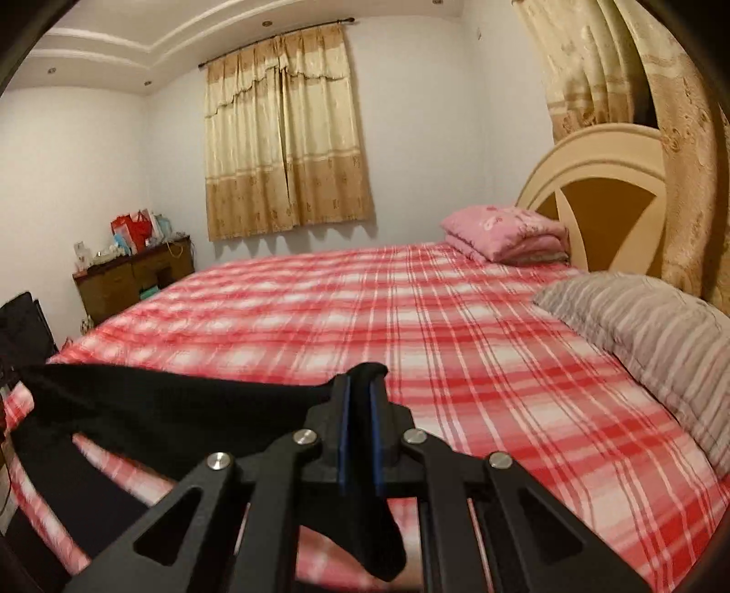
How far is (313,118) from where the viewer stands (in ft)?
6.06

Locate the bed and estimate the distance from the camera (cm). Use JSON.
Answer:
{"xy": [411, 319], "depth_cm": 60.9}

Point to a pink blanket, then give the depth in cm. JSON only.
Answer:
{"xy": [506, 233], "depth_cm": 88.1}

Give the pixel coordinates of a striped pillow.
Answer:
(648, 327)

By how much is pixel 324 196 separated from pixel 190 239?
4.832 feet

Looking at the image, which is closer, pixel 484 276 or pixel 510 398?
pixel 510 398

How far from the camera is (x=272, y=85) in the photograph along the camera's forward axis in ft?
5.62

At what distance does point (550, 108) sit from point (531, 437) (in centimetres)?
130.4

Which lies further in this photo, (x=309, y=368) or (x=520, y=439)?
(x=309, y=368)

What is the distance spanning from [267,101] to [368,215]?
136.4 cm

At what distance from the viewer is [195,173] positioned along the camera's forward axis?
2.16 metres

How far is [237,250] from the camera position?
2.42 m

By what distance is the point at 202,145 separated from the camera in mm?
2045

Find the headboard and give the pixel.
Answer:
[602, 191]

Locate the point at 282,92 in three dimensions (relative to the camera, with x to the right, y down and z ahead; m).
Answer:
(-0.613, -1.836, 1.756)

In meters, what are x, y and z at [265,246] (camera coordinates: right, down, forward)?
(-0.811, -0.584, 2.377)

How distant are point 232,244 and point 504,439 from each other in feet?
8.64

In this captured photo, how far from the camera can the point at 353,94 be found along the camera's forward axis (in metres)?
1.76

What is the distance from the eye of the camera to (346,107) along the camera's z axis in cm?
177.3

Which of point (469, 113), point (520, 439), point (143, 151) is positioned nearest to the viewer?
point (520, 439)

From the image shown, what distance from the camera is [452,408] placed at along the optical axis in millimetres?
343
